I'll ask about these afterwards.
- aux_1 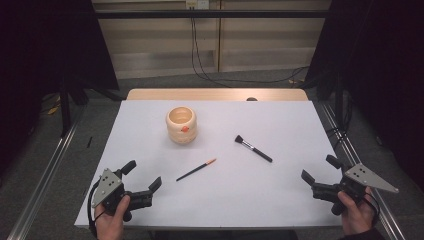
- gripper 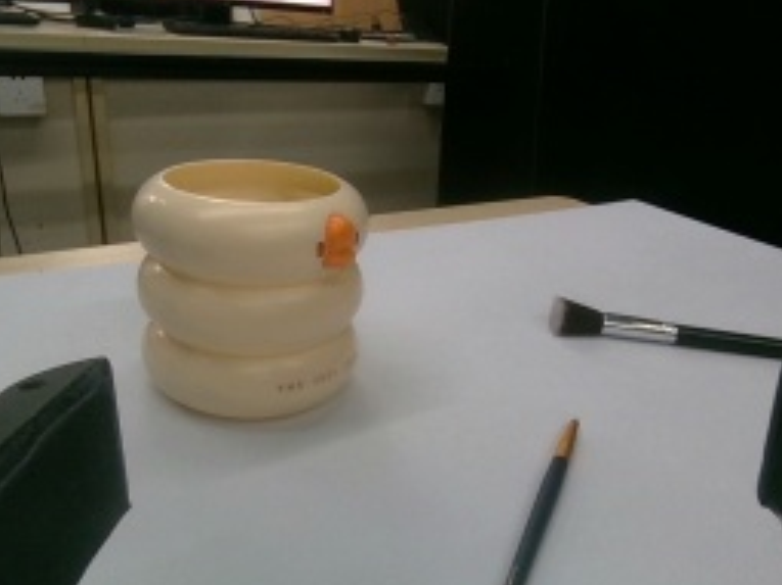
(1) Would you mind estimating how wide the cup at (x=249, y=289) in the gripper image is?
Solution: roughly 9.5 cm
